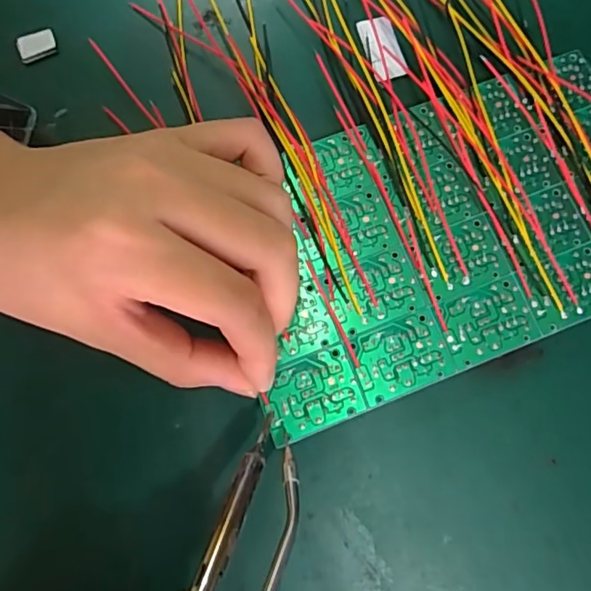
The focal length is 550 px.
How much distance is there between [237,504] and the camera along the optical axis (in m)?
0.179

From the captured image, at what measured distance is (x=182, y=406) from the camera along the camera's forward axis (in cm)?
21.6

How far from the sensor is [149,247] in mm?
150

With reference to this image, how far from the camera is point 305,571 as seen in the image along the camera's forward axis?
0.683ft

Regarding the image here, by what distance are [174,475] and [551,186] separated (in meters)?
0.181

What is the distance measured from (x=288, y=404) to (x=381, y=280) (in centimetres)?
5.6

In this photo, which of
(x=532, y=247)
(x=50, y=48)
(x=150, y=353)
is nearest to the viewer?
(x=150, y=353)

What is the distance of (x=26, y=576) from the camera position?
21.3cm

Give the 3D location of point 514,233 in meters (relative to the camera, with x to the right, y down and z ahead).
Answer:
(0.085, -0.024, 0.207)

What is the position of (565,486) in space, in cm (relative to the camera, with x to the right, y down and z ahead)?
(10.0, 7.0, 20.9)

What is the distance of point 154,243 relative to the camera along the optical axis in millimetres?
151

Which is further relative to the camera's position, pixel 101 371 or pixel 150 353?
pixel 101 371

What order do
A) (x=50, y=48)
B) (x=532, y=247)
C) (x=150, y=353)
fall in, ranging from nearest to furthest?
1. (x=150, y=353)
2. (x=532, y=247)
3. (x=50, y=48)

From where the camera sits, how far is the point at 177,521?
21.3 cm

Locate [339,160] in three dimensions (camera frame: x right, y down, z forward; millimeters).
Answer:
(18, -54, 213)

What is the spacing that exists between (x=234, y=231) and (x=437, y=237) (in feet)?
0.280

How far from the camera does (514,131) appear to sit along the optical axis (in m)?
0.212

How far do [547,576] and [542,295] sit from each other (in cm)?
10.0

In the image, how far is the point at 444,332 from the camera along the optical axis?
0.203 m

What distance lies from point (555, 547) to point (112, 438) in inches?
6.57
